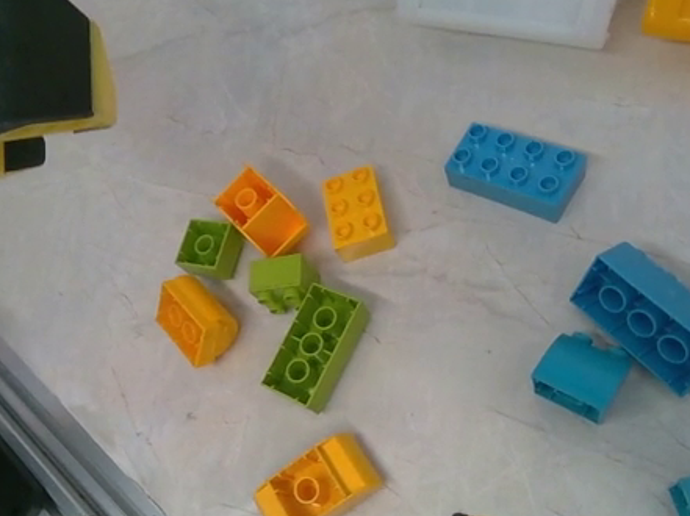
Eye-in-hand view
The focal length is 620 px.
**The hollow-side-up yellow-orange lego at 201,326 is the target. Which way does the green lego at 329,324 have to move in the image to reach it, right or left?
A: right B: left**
B: left

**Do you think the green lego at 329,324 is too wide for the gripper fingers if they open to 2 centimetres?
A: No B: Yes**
B: Yes

